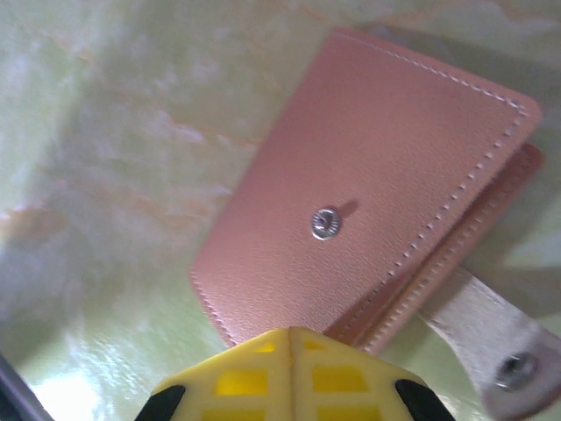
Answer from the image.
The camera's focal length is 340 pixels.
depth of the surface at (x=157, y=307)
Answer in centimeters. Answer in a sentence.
The picture puts the surface at (x=157, y=307) at a depth of 17.1 centimeters.
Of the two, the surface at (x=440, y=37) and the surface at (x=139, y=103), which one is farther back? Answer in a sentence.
Looking at the surface at (x=440, y=37) and the surface at (x=139, y=103), the one further back is the surface at (x=139, y=103).
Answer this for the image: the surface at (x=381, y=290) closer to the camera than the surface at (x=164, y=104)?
Yes
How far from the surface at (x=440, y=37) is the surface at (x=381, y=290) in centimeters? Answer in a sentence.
A straight line from the surface at (x=381, y=290) to the surface at (x=440, y=37) would be 8.8 centimeters long.
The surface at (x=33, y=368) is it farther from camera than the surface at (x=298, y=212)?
Yes
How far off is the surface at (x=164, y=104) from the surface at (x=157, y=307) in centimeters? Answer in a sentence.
The straight-line distance between the surface at (x=157, y=307) and the surface at (x=164, y=104) is 10.2 centimeters.
